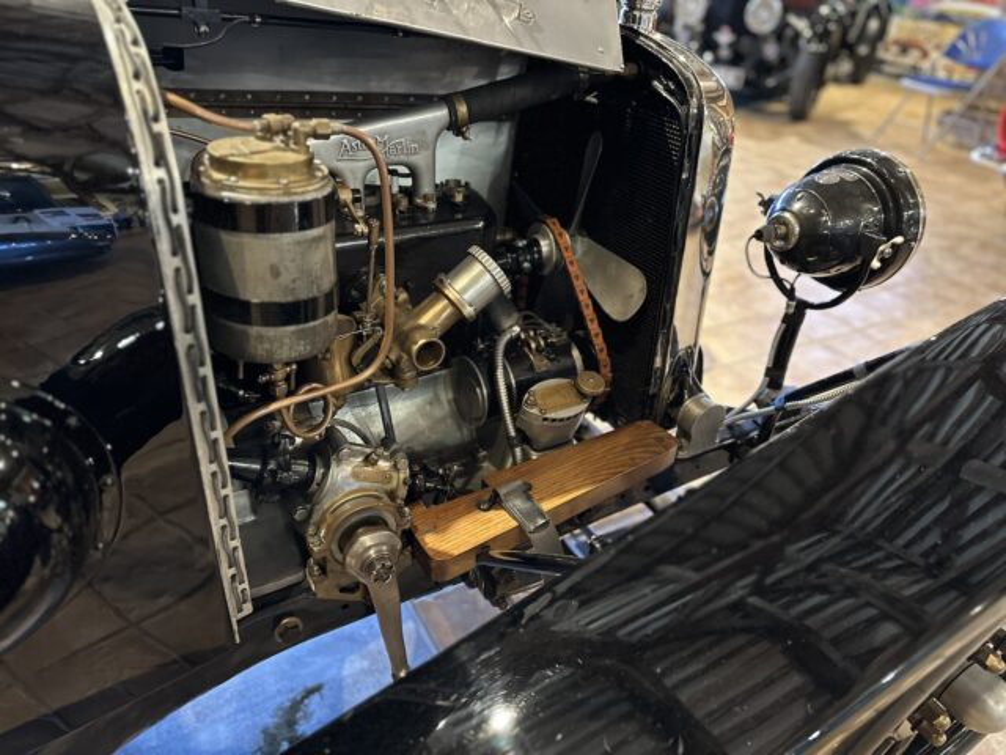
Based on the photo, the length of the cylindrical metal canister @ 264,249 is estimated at 0.7 feet.
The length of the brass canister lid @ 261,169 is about 0.4 feet.
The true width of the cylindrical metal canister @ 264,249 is 0.4 feet.
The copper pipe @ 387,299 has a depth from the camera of 4.0 feet.
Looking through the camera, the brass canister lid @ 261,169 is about 3.4 feet away.
